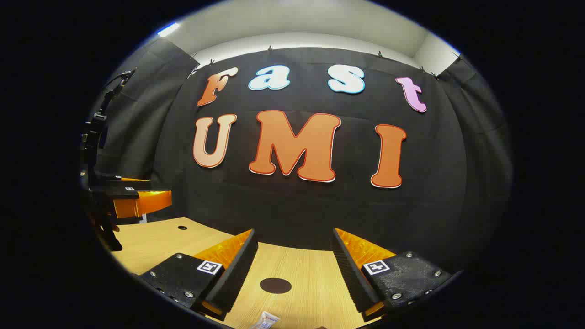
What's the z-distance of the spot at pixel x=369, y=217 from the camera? 21.6 inches.
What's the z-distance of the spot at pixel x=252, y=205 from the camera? 24.7 inches.
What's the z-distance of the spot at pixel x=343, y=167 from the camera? 22.2 inches.
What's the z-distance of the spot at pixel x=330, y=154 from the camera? 22.3 inches.
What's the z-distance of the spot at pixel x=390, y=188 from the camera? 20.7 inches.
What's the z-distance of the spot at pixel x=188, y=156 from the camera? 27.7 inches.
